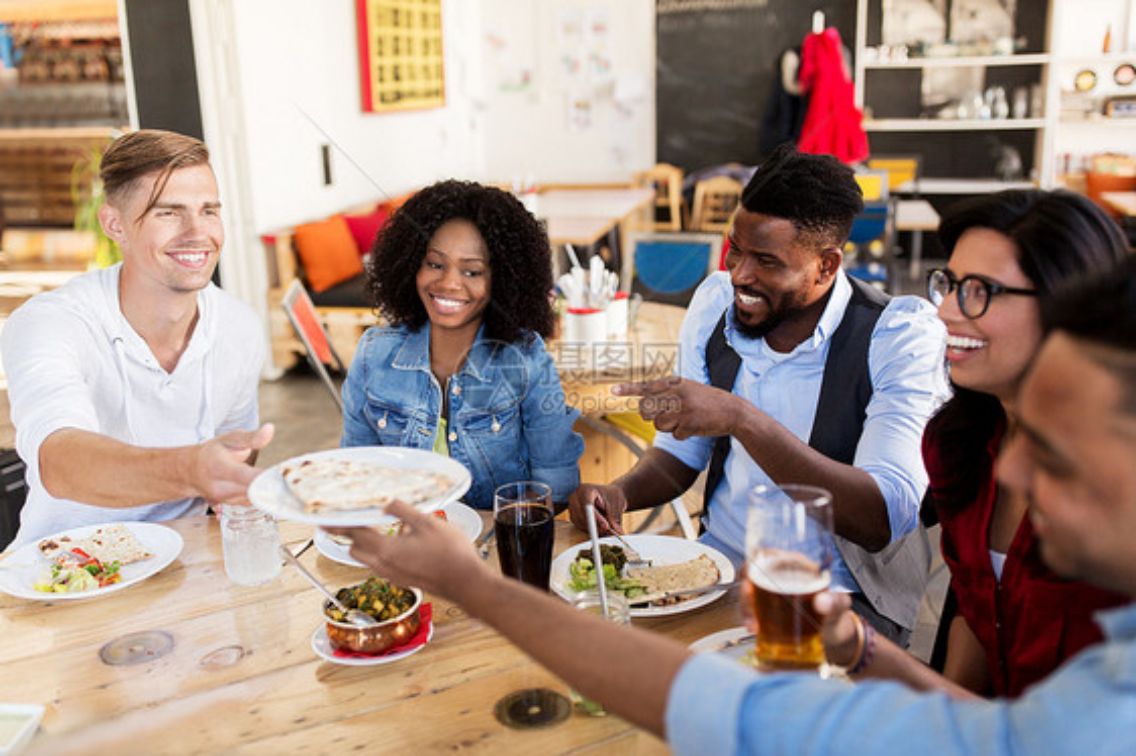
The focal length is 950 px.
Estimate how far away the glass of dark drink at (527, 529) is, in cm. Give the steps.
Edge pixels: (525, 481), (522, 583)
Real size ≈ 13.3 cm
Size in the image = √((525 - 522)² + (583 - 481)²) = 102 px
Depth = focal length × real size / size in the image = 950 × 13.3 / 102 = 123.9 cm
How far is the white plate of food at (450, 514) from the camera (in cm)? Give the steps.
Edge pixels: (319, 553), (482, 519)
Real size ≈ 25.4 cm
Size in the image = √((482 - 319)² + (553 - 519)²) = 167 px
Depth = focal length × real size / size in the image = 950 × 25.4 / 167 = 144.5 cm
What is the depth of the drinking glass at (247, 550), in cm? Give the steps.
Edge pixels: (249, 506), (249, 586)
Real size ≈ 11.2 cm
Size in the image = 586 - 506 = 80 px
Depth = focal length × real size / size in the image = 950 × 11.2 / 80 = 133.0 cm
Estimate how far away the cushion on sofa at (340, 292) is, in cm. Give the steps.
Edge pixels: (311, 298), (368, 281)
Real size ≈ 30.6 cm
Size in the image = √((368 - 311)² + (298 - 281)²) = 59 px
Depth = focal length × real size / size in the image = 950 × 30.6 / 59 = 492.7 cm
